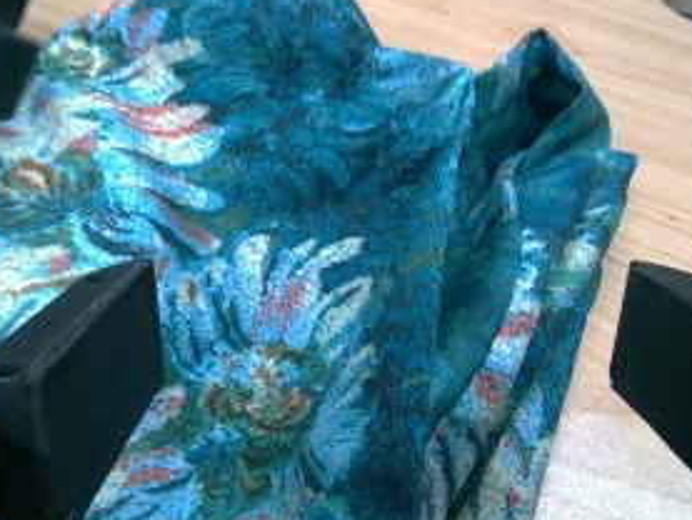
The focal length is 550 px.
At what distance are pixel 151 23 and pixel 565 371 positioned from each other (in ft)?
0.504

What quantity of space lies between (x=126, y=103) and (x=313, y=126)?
5.6 cm

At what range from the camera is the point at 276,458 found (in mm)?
123

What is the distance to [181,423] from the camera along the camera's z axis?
124 mm

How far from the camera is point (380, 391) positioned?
0.096 meters

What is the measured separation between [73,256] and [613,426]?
0.144 m

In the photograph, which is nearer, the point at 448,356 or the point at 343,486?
the point at 343,486

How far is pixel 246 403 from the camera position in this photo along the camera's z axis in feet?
0.434

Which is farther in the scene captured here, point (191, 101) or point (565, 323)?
point (191, 101)

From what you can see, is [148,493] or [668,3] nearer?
[148,493]

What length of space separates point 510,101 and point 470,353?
0.081 m

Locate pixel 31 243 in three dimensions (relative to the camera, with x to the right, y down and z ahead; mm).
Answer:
(-78, -4, 132)

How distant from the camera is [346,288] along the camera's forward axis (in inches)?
6.07

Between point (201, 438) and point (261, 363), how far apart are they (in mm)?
24

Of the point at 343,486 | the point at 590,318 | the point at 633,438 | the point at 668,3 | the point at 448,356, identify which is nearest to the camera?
the point at 343,486

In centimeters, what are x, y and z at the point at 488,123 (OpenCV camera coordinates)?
(4.1, -3.9, 15.7)

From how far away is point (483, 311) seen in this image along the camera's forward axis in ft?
0.398

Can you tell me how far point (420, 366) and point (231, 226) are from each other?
0.286 feet

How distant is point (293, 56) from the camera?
162 mm

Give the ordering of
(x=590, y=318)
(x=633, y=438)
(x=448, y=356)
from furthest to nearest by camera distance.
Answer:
(x=590, y=318) > (x=633, y=438) > (x=448, y=356)

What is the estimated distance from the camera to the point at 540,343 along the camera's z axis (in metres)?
0.134

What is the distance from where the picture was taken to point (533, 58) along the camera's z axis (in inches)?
6.10

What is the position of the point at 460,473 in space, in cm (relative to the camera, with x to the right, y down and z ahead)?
(2.4, 4.4, 11.3)
